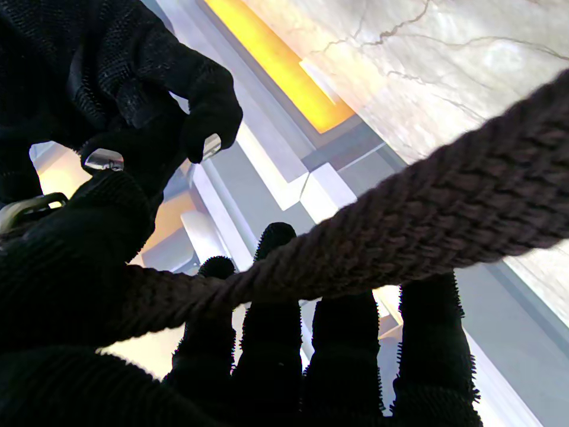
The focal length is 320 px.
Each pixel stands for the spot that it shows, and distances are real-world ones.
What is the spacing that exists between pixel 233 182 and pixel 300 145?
0.126 m

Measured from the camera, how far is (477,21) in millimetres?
191

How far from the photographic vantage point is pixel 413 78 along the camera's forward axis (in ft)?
0.984

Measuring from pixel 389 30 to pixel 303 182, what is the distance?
0.833 ft

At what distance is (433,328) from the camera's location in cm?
11.3

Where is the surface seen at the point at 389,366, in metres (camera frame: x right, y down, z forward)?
(0.120, 0.176, 0.374)

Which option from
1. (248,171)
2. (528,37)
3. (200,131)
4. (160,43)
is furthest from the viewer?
(248,171)

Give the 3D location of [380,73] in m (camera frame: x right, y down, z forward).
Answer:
(0.101, -0.148, 0.355)

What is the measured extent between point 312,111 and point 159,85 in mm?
437

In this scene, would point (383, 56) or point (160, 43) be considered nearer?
point (160, 43)

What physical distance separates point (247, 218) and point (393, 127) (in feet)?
0.788

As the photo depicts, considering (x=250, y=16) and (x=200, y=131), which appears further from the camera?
(x=250, y=16)

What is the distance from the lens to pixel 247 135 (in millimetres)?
564

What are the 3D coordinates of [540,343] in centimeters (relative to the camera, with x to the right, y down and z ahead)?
(27.5, 14.0, 35.8)

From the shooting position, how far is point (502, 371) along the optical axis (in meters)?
0.352

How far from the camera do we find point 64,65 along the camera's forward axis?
139 millimetres

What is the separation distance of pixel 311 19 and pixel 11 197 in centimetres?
40.5

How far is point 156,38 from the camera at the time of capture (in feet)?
0.468

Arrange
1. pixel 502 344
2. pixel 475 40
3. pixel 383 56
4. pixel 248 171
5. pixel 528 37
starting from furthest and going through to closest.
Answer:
pixel 248 171
pixel 502 344
pixel 383 56
pixel 475 40
pixel 528 37

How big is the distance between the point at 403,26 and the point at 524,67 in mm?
104

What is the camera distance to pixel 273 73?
2.003 ft

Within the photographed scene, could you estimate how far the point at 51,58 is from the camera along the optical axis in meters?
0.136

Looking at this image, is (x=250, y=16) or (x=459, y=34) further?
(x=250, y=16)
